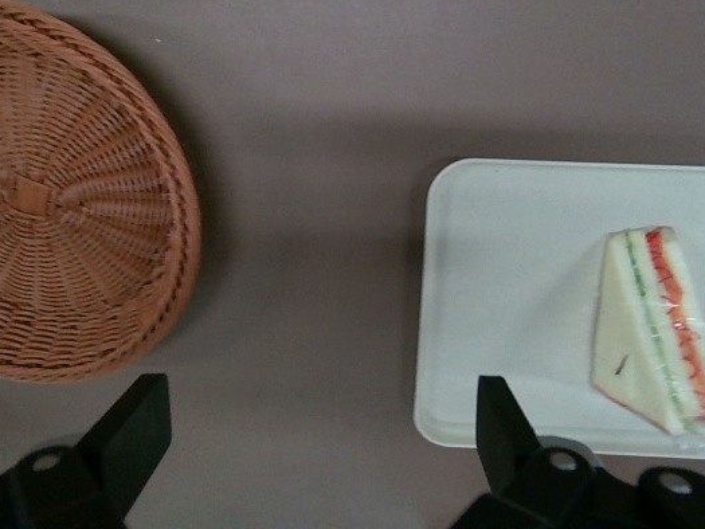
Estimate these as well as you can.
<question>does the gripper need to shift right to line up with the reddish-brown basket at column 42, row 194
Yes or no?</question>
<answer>no</answer>
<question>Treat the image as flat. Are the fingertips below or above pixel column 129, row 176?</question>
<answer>below</answer>
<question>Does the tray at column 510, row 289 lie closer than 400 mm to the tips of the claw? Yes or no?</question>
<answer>yes</answer>
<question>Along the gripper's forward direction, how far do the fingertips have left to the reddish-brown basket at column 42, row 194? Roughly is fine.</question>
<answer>261 mm</answer>
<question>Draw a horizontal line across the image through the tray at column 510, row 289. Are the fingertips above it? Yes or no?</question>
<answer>no</answer>
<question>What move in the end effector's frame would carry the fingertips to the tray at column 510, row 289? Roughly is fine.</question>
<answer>right by 133 mm / down by 53 mm / forward by 259 mm</answer>
